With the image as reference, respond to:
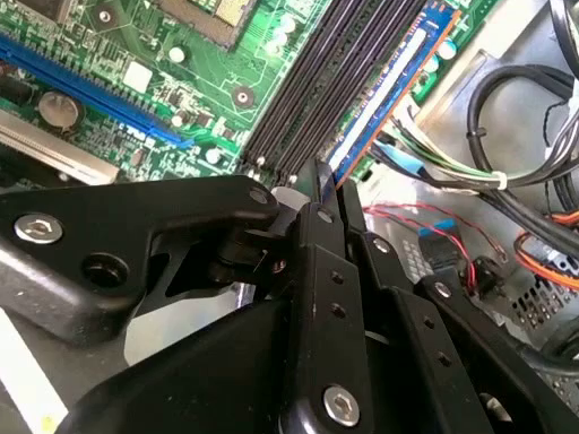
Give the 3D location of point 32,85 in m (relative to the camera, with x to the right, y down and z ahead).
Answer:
(-0.135, -0.069, 0.237)

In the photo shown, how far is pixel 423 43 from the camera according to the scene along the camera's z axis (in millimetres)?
209

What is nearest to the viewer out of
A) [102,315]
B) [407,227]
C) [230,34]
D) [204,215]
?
[102,315]

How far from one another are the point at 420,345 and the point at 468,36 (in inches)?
7.23

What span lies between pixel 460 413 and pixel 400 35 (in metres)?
0.19

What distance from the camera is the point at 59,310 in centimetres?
6.5

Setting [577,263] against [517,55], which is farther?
[577,263]

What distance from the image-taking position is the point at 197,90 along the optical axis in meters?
0.23

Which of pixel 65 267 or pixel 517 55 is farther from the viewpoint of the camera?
pixel 517 55

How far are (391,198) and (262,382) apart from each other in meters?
0.22

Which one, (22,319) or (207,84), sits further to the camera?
(207,84)

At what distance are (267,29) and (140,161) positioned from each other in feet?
0.34

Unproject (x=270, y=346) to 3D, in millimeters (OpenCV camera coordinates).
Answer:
(-3, 22, 77)

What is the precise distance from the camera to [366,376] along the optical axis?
7.1cm

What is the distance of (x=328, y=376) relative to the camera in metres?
0.07

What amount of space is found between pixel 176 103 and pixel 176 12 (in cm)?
4.6

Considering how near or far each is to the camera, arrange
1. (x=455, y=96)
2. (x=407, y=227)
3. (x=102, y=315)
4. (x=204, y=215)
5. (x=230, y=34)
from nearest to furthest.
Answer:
1. (x=102, y=315)
2. (x=204, y=215)
3. (x=230, y=34)
4. (x=455, y=96)
5. (x=407, y=227)

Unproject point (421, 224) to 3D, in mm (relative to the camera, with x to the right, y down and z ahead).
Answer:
(80, 4, 268)

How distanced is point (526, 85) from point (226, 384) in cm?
24.1

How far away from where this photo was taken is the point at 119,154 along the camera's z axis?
0.841ft

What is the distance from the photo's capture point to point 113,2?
0.21m

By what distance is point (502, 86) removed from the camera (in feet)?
0.78

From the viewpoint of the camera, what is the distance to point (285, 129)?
23.9 centimetres
